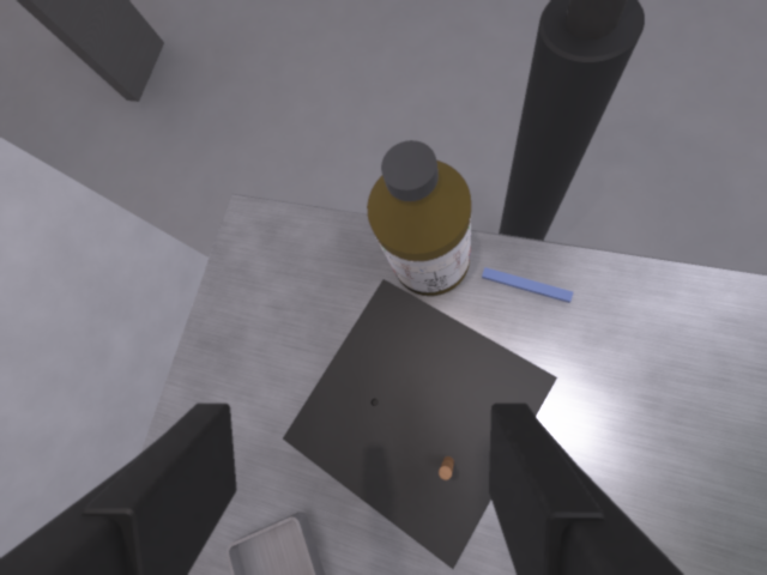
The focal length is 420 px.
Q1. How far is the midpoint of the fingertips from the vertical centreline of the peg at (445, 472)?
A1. 3.0 centimetres

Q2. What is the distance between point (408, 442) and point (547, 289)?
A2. 16.3 centimetres

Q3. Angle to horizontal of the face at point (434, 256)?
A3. 89 degrees

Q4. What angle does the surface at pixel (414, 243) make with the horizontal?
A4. 56 degrees

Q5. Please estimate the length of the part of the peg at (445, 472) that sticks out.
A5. 5.2 centimetres

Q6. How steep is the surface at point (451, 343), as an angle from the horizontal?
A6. 0 degrees

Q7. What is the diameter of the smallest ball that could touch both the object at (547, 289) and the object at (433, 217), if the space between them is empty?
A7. 1.3 centimetres

